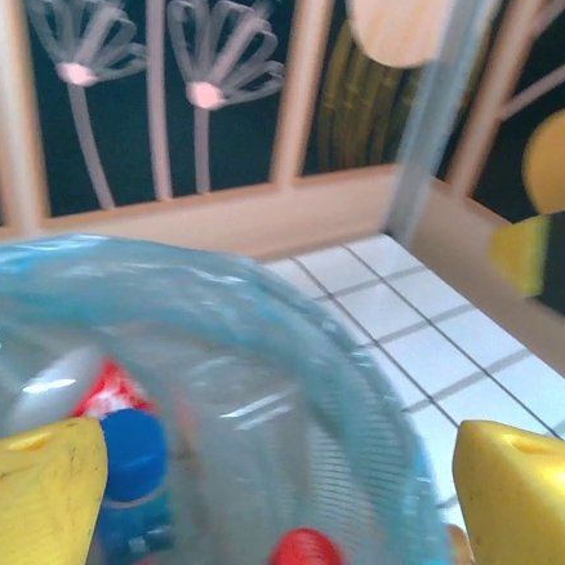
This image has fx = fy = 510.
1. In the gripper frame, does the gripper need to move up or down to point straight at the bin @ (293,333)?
Go down.
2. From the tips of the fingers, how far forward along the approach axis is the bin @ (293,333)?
Roughly 14.7 centimeters ahead of the tips.
